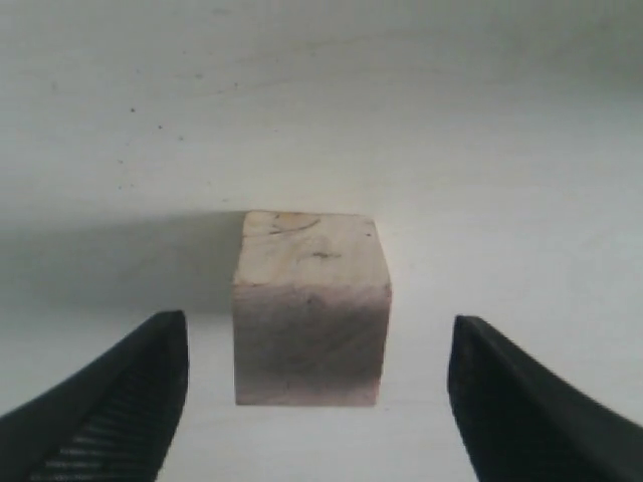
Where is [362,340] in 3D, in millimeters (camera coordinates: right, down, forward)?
(10, 30, 121)

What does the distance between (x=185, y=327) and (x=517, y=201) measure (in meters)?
0.106

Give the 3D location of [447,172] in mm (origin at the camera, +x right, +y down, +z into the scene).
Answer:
(39, -14, 149)

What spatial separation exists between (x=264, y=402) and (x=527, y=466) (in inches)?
2.67

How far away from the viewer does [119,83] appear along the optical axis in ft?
0.435

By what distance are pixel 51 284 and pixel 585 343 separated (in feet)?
0.604

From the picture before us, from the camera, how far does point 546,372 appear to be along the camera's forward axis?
91 mm

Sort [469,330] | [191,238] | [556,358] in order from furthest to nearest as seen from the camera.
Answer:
1. [556,358]
2. [191,238]
3. [469,330]

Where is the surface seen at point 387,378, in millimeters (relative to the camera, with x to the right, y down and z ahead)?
(25, 59, 183)

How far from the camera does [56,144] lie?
0.139 metres

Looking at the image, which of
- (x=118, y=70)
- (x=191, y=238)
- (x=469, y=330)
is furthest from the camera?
(x=191, y=238)

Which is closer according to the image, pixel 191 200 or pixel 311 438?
pixel 191 200

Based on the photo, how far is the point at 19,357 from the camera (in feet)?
0.553

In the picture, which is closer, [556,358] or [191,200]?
[191,200]

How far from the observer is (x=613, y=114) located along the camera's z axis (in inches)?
5.71

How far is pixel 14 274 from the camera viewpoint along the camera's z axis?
0.509 ft

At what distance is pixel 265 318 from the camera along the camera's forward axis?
0.117 meters

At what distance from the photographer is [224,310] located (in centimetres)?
16.6

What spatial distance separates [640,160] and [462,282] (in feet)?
0.213

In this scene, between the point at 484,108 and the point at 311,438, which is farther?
the point at 311,438

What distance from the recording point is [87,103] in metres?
0.134
